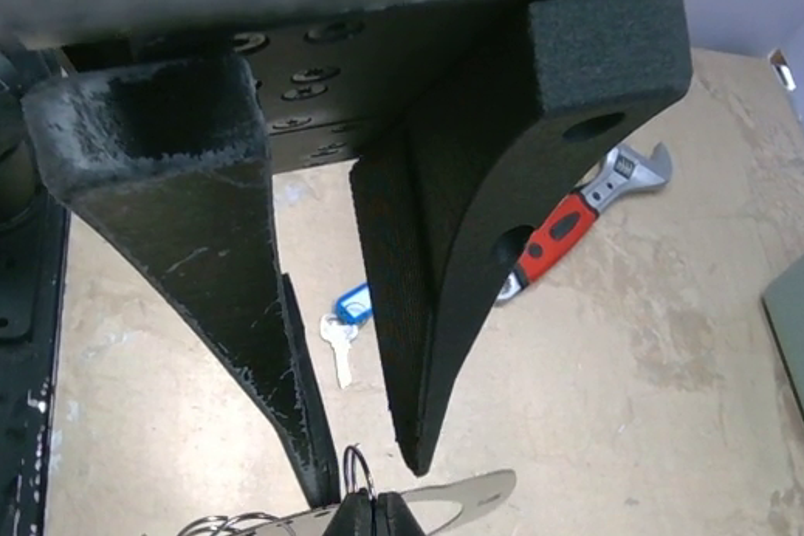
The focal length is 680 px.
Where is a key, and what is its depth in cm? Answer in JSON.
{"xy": [336, 332], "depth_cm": 45.9}
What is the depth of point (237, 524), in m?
0.390
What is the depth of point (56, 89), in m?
0.061
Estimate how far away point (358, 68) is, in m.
0.083
